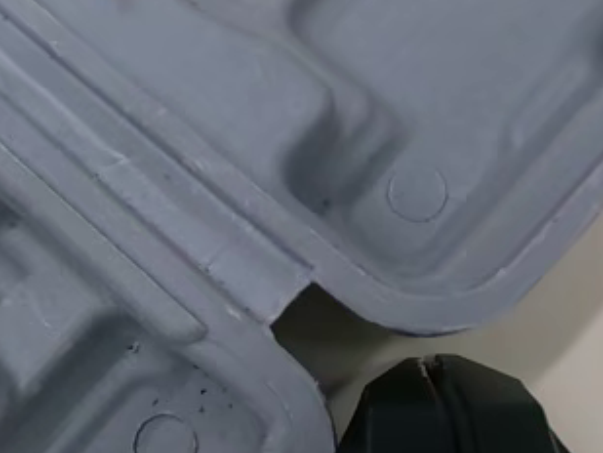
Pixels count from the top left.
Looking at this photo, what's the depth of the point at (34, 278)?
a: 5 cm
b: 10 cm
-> b
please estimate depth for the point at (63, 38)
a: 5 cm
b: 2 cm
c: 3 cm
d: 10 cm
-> d
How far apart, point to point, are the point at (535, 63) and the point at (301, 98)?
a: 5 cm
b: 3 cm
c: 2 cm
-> b
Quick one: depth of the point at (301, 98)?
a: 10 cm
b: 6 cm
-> a
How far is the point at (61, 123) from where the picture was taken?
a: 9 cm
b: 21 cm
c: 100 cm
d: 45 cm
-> a
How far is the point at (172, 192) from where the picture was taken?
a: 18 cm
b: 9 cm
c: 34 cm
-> b
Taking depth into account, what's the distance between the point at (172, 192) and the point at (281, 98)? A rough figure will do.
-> 2 cm.
